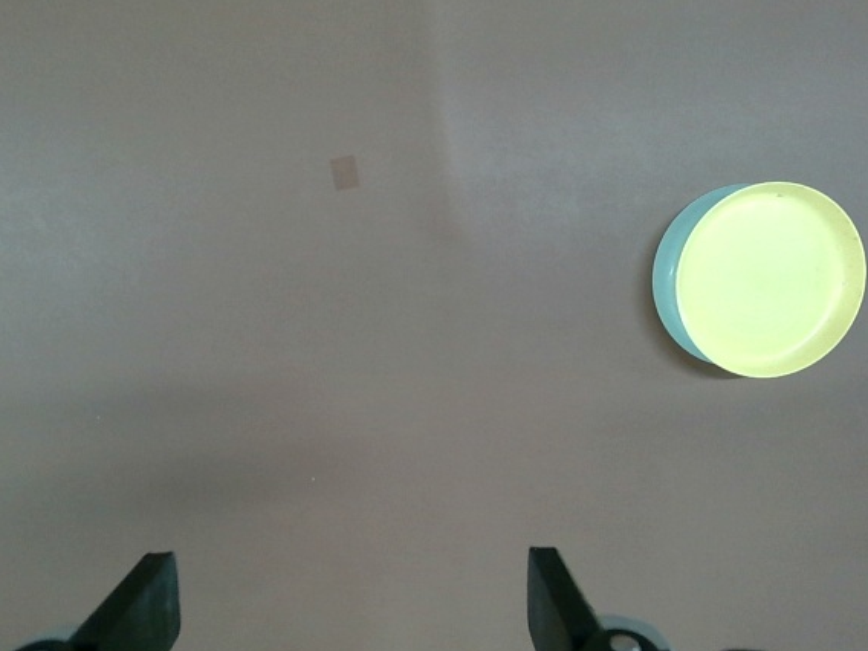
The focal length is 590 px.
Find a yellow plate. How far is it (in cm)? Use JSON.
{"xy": [772, 277], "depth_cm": 57.4}
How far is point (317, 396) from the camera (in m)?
0.594
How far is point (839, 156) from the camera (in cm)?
57.6
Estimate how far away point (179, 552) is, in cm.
61.3
